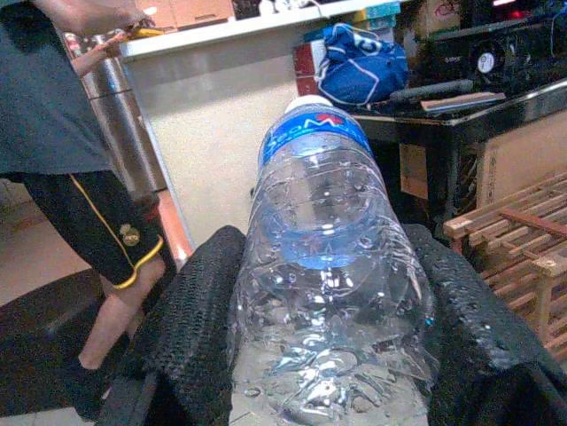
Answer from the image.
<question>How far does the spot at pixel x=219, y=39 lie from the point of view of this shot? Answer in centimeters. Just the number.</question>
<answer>109</answer>
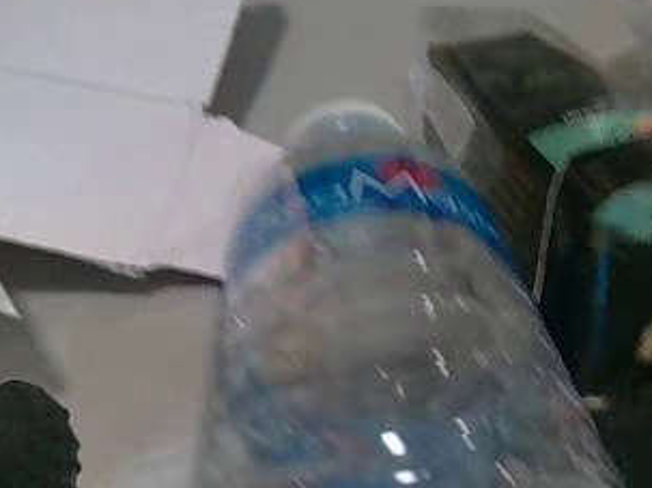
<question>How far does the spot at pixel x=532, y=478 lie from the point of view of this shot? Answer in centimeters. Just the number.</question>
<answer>8</answer>
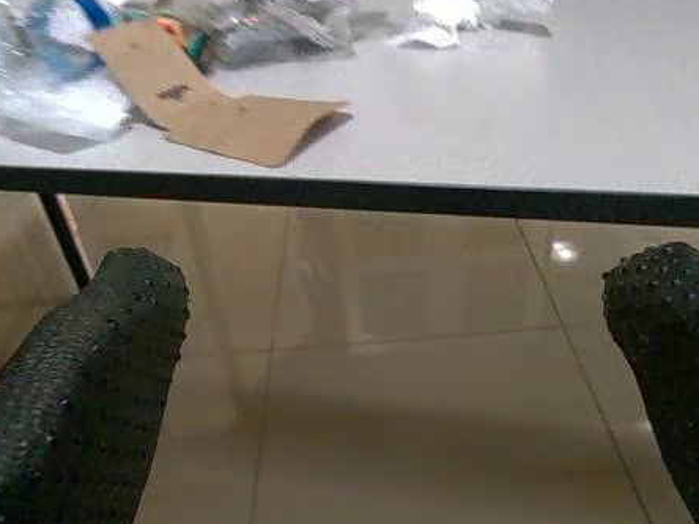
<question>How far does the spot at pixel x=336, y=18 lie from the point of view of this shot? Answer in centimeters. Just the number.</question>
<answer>39</answer>
